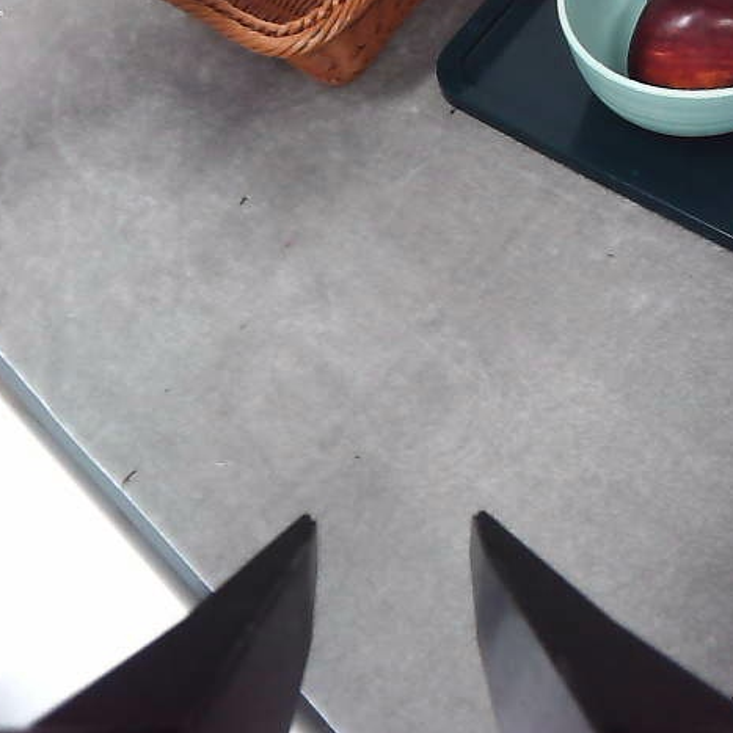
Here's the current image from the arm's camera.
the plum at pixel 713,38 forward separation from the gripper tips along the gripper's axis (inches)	8
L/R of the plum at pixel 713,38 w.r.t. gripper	right
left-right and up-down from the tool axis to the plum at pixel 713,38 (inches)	right 5; up 4
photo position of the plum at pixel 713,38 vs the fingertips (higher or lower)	higher
